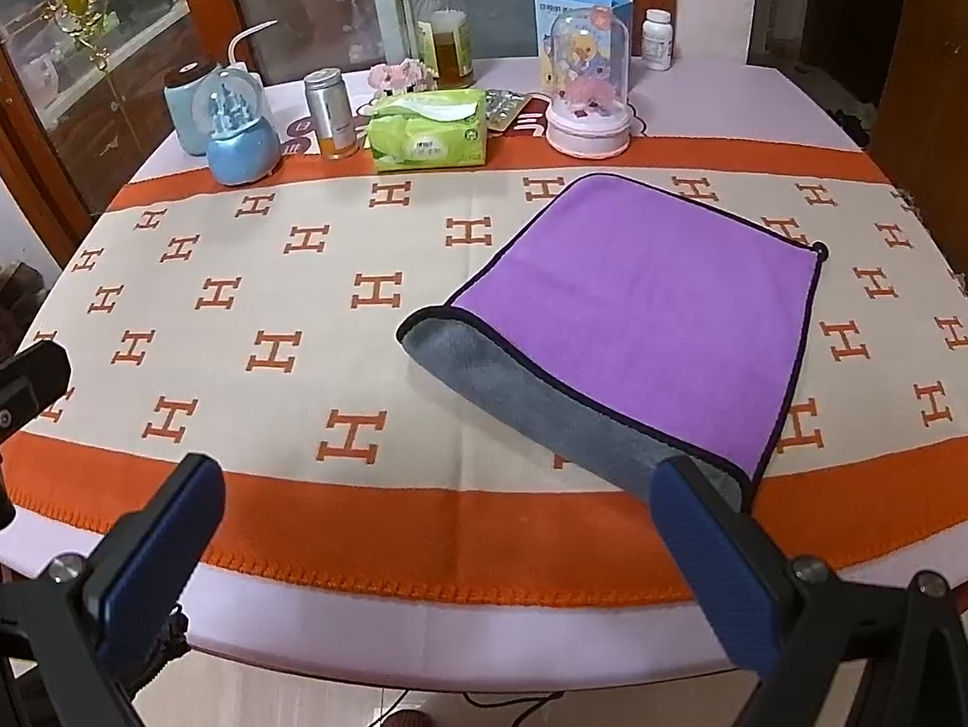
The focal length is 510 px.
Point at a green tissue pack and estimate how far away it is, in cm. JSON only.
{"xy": [414, 131], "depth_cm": 55.8}
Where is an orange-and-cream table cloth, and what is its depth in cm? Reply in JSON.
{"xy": [395, 539], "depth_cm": 31.7}
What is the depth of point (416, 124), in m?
0.556
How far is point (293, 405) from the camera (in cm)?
39.9
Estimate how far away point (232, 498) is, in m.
0.348
